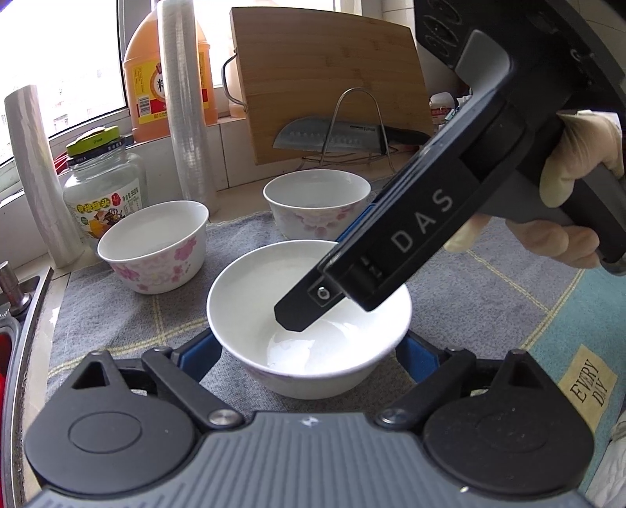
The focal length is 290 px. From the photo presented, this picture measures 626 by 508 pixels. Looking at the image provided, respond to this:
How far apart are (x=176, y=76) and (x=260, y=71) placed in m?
0.119

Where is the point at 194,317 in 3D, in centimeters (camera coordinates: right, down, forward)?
(-9.2, 4.4, 21.7)

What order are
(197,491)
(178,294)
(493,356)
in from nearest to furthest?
(197,491), (493,356), (178,294)

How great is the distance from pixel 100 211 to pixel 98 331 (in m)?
0.142

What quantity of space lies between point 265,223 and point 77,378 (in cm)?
28.4

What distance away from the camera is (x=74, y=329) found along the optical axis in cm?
19.9

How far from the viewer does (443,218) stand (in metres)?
0.070

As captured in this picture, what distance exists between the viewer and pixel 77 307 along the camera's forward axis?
223mm

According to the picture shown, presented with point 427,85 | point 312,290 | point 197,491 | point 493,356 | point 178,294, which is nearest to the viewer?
point 197,491

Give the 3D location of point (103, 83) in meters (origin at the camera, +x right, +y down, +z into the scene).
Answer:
(-0.374, -0.325, 0.353)

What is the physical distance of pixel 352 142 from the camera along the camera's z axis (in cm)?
40.6

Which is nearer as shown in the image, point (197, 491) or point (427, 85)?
point (197, 491)

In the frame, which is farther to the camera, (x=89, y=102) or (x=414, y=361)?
(x=89, y=102)

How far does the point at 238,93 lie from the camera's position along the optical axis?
368mm

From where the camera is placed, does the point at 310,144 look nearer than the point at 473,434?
No

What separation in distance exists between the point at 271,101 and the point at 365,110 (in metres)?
0.154

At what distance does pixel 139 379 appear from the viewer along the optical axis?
0.083m

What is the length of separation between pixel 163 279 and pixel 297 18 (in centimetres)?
41.2

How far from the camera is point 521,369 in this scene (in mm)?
72

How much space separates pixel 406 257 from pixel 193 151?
0.330 metres

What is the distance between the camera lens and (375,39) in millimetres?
390

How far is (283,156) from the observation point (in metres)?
0.376

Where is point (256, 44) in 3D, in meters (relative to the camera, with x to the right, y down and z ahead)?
(-0.074, -0.302, 0.315)
